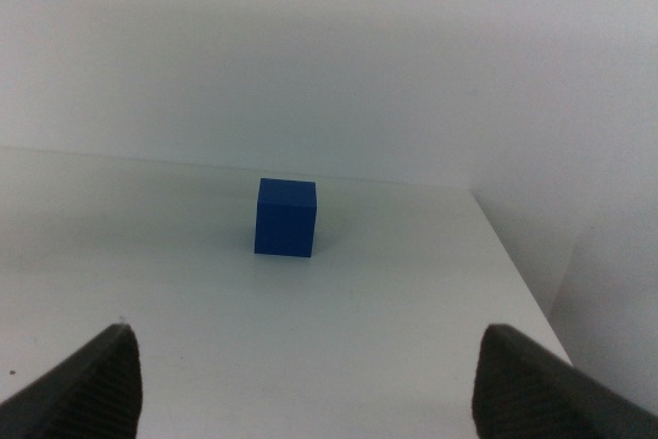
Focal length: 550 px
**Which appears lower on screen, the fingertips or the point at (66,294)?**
the fingertips

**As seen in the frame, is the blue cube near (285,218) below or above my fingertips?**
above

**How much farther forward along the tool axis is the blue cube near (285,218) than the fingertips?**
34.0cm

